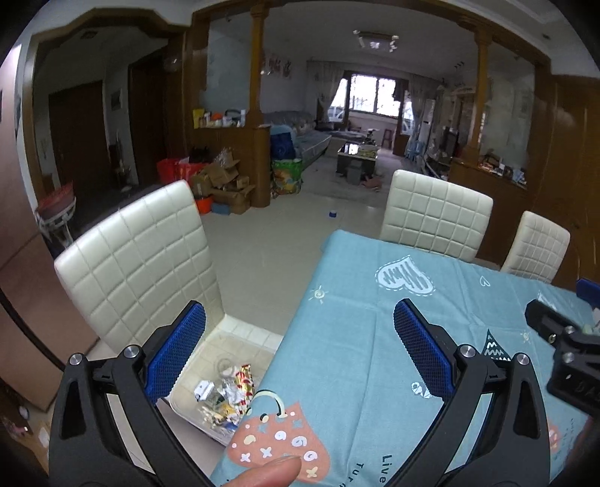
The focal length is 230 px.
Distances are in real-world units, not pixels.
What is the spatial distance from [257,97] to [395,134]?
442.7 centimetres

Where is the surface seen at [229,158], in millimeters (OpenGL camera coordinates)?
(-695, 813, -2129)

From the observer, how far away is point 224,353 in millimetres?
561

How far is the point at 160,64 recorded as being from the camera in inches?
82.28

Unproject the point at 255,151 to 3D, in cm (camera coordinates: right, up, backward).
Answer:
(-43.0, 86.5, -212.1)

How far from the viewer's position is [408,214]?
717 millimetres

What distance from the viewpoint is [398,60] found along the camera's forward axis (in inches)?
139.52

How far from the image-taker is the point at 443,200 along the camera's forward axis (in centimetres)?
66.2

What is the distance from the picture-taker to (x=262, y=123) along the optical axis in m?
2.090

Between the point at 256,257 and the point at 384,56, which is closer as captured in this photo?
the point at 256,257

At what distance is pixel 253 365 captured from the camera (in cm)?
57.2

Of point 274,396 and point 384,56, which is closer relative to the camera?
point 274,396

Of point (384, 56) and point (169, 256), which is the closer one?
point (169, 256)

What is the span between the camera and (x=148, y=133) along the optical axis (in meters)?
2.629

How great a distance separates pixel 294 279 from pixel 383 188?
90.36 inches

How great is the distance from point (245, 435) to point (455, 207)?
2.748ft

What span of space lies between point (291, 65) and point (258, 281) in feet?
15.125

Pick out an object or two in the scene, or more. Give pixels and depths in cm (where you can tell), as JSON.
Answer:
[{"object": "pale tiled floor", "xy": [263, 240], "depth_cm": 197.5}, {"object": "sofa", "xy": [308, 139]}]
